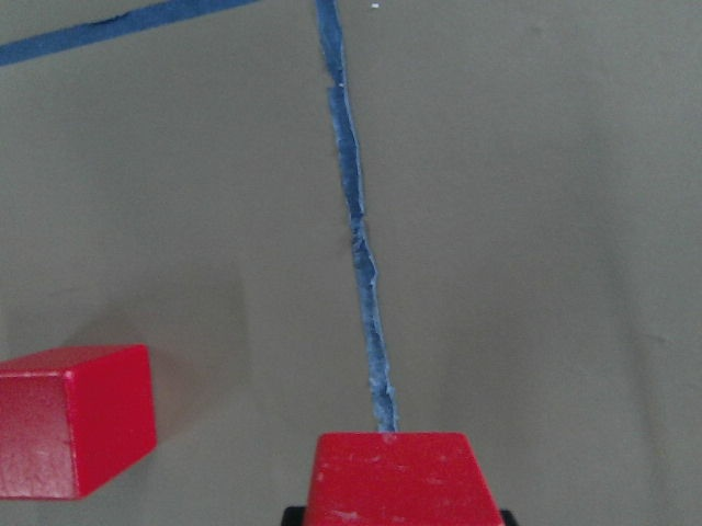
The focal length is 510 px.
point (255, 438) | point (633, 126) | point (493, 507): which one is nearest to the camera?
point (493, 507)

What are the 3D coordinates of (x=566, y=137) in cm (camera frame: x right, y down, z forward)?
(8.3, -4.8, 19.6)

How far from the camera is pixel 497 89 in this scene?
0.200m

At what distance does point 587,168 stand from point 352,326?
0.367 feet

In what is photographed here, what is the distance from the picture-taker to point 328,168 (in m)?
0.213

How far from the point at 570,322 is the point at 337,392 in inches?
3.89

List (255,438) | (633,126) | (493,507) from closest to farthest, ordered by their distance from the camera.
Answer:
1. (493,507)
2. (633,126)
3. (255,438)

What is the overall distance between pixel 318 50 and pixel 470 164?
0.079 meters

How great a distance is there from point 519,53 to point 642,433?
0.509 ft

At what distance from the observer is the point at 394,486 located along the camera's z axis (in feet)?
0.424

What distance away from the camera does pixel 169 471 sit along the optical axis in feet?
0.758

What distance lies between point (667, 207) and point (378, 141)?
113 millimetres

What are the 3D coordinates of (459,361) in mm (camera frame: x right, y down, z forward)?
(43, 41, 206)

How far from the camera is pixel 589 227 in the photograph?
0.196 metres

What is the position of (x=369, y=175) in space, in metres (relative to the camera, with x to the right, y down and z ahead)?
(0.007, -0.036, 0.210)

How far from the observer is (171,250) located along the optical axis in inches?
8.94

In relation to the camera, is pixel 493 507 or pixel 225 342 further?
pixel 225 342

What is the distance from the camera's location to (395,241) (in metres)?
0.209

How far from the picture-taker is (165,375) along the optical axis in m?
0.230

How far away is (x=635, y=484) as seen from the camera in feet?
0.643

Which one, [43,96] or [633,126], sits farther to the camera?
[43,96]

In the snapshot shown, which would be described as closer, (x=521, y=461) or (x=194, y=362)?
(x=521, y=461)
